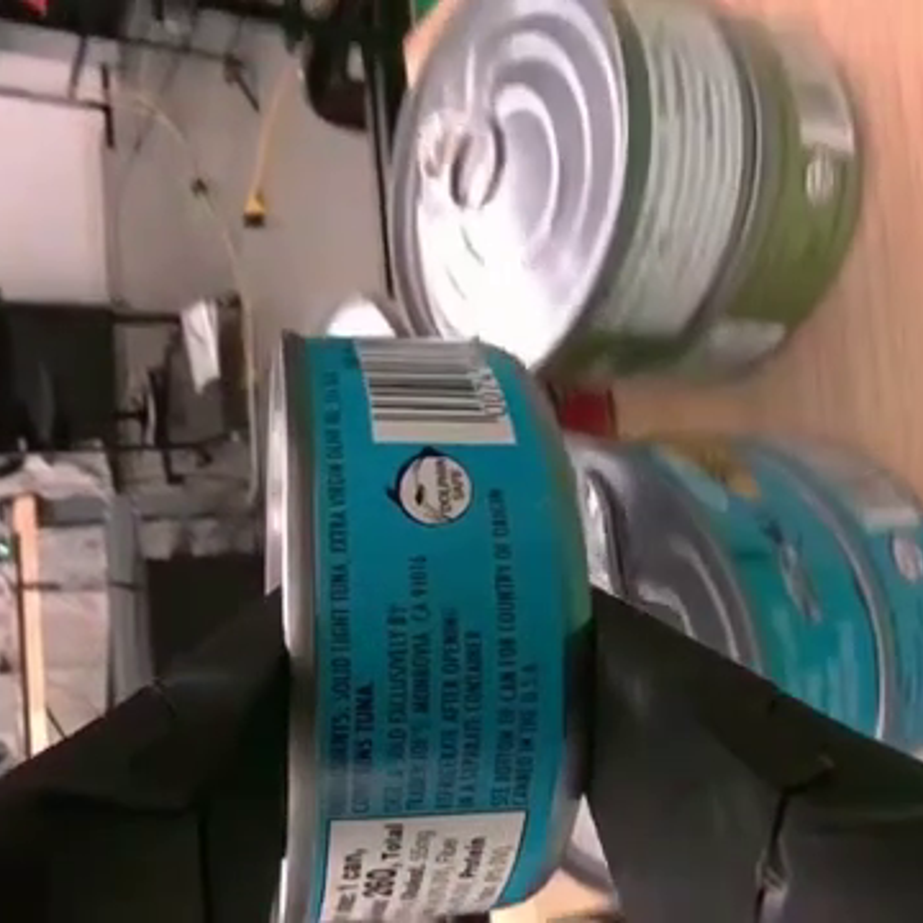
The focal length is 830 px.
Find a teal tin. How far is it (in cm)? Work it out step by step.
Pixel: (421, 508)
Opposite edges: (285, 629), (587, 623)
Size in the image = √((587 - 285)² + (629 - 623)²) = 302 px
Actual size ≈ 3.3 cm
Depth = focal length × actual size / size in the image = 830 × 3.3 / 302 = 9.1 cm
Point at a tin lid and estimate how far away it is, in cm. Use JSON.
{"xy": [511, 165], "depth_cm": 16.8}
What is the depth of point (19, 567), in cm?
293.4
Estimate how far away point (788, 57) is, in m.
0.159
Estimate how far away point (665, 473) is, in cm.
14.2
